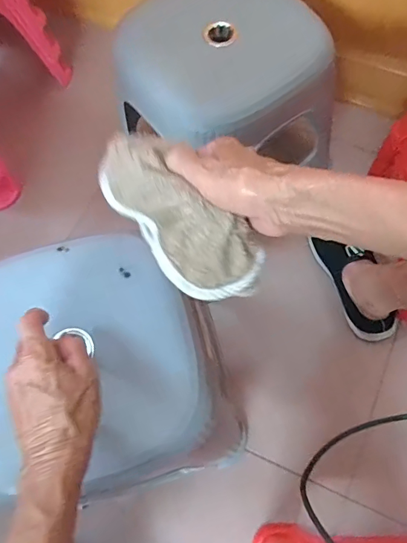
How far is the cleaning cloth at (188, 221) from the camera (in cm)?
35.9
